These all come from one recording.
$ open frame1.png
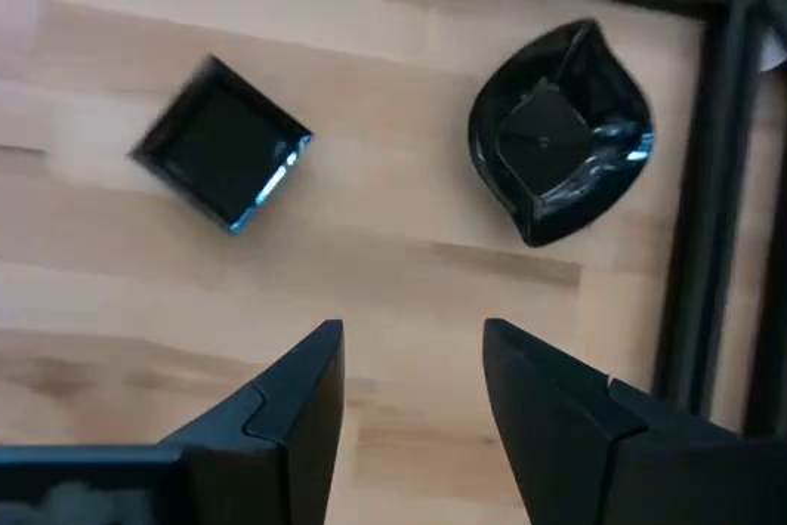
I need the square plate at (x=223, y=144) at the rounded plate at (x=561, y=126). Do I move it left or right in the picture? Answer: right
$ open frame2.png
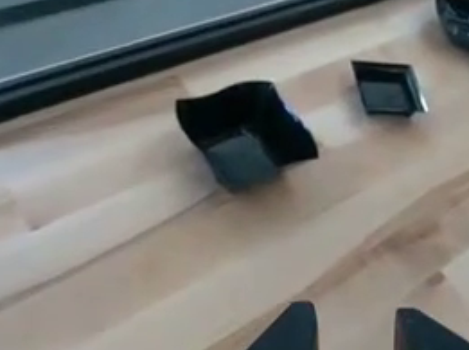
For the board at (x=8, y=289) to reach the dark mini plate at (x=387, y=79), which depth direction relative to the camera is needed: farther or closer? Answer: farther
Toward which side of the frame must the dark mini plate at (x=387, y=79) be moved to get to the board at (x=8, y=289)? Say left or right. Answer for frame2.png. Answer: left
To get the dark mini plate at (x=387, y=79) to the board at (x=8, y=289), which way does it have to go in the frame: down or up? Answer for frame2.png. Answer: down
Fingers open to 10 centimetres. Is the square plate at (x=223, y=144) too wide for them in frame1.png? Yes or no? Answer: no
